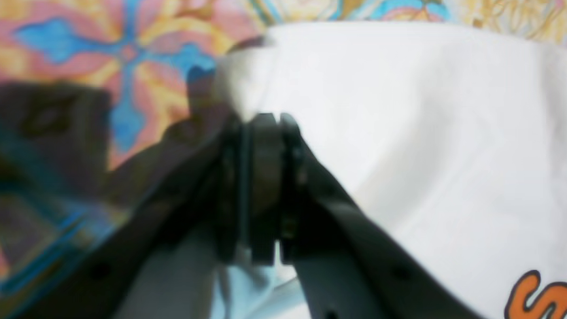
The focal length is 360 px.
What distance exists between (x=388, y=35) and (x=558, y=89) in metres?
0.124

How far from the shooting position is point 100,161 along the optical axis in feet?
0.372

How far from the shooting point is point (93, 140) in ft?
0.366

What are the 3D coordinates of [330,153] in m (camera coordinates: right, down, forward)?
(0.019, -0.003, 0.146)

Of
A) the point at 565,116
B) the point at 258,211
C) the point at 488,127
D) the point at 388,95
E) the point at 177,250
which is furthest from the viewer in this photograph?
the point at 565,116

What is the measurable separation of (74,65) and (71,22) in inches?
0.50

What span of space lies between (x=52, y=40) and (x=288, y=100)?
79mm

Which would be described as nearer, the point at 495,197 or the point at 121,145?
the point at 121,145

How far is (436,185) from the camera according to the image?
17.4 cm

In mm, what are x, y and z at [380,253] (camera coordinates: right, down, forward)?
(18, 18, 69)

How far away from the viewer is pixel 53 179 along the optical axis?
0.108m

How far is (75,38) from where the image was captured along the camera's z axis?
105 mm

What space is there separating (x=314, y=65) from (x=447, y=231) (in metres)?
0.110

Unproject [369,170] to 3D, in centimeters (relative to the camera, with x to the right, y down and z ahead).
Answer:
(3.7, 0.5, 15.7)

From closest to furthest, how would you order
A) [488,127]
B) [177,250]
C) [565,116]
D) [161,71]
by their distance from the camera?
[177,250]
[161,71]
[488,127]
[565,116]

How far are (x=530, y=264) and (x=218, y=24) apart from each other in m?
0.227

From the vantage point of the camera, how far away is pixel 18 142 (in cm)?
10.2

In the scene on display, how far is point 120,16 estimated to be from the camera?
0.360ft

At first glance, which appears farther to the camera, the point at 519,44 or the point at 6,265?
the point at 519,44

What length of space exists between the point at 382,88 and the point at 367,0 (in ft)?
0.121

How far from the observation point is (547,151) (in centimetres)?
21.0

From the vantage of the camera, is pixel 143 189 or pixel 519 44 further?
pixel 519 44

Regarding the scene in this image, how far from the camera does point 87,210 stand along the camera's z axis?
11.4cm
